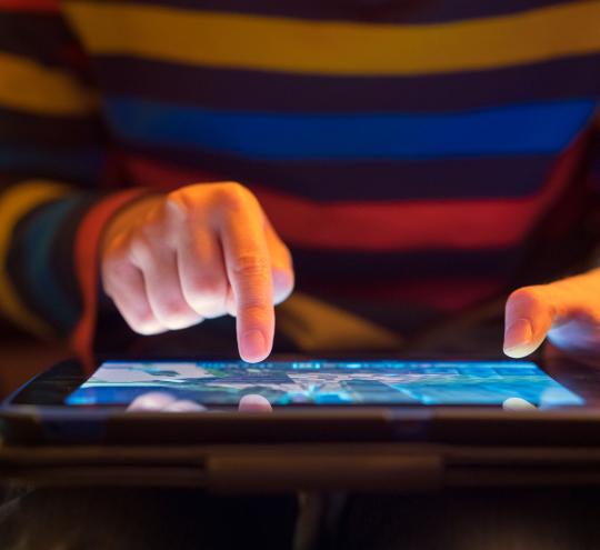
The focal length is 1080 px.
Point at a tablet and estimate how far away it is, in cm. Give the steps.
Location: (326, 381)
Edge pixels: (68, 395), (579, 399)
Size in the image = √((579 − 68)² + (399 − 395)²) = 511 px
Real size ≈ 20.5 cm
Depth = focal length × real size / size in the image = 1080 × 20.5 / 511 = 43.3 cm
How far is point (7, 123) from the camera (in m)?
0.58
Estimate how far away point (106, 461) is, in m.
0.38
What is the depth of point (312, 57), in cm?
55.5
